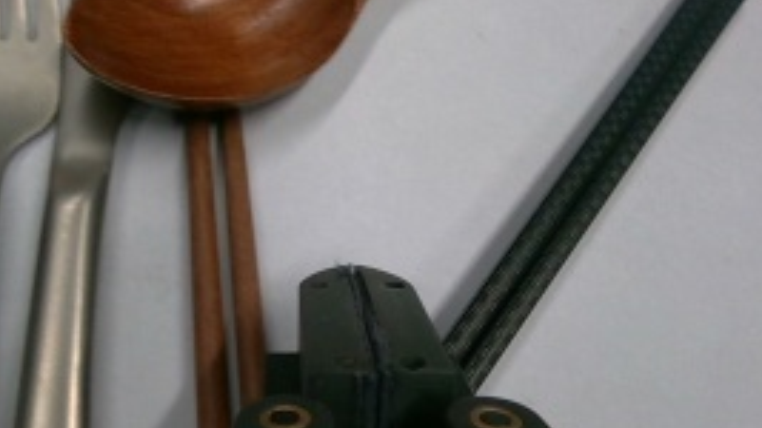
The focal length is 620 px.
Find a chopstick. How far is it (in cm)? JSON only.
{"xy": [480, 338], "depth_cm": 12.2}
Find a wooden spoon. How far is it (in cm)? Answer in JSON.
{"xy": [206, 27], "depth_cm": 12.3}
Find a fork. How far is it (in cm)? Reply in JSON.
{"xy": [1, 38], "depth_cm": 13.3}
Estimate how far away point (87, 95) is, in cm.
12.9
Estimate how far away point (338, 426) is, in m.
0.076
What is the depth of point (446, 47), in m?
0.152
